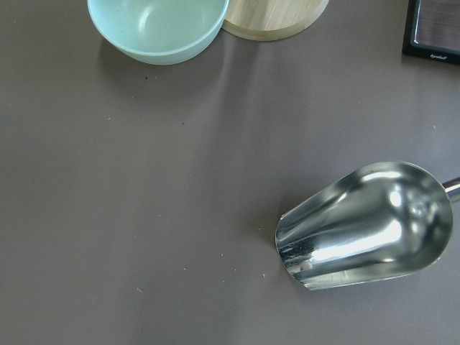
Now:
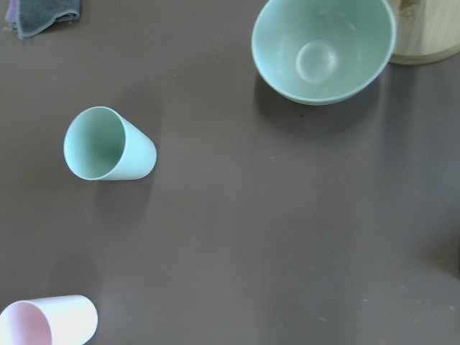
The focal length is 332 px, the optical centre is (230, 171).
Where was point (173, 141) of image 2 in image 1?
[3, 93]
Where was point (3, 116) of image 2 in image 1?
out of view
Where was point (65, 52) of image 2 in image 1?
out of view
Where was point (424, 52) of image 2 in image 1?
[265, 28]
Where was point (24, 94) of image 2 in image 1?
out of view
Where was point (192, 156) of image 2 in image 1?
[22, 110]
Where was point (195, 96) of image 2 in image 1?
[35, 46]
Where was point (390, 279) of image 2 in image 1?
[211, 246]
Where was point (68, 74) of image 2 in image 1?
out of view
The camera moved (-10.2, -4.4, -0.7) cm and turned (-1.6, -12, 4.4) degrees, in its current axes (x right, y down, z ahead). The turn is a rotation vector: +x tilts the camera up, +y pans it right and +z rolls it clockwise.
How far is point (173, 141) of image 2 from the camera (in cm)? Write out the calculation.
In image 1: (3, 93)
Lens distortion: small
With the camera's turn undone = (3, 93) rotated by (1.6, 12, -4.4) degrees = (88, 106)
Shift in x = 88 - 173 = -85 px
Pixels from centre = 88 - 230 = -142 px
Depth = (focal length * move right - pixels from centre * move ahead) / shift = (332 * (-10.2) - (-142) * (-0.7)) / (-85) = (-3386.4 - 99.4) / (-85) = -3485.8 / (-85) = 41.0 cm
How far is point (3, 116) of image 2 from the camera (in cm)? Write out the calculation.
In image 1: out of view, so can't triangulate
Depth: about 49.0 cm
